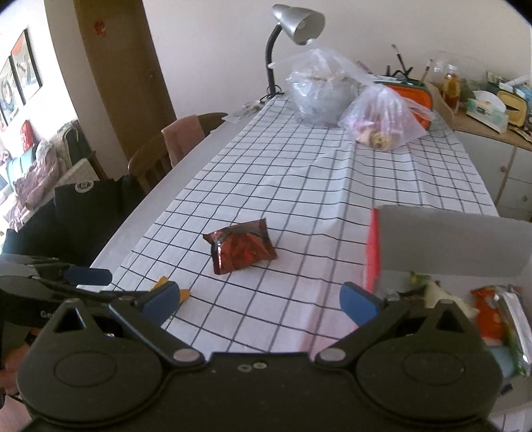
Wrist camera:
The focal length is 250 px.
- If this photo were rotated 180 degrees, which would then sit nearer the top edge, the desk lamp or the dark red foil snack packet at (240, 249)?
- The dark red foil snack packet
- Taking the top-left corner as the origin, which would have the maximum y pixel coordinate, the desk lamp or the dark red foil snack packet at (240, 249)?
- The dark red foil snack packet
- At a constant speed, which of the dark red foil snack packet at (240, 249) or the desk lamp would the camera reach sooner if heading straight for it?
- The dark red foil snack packet
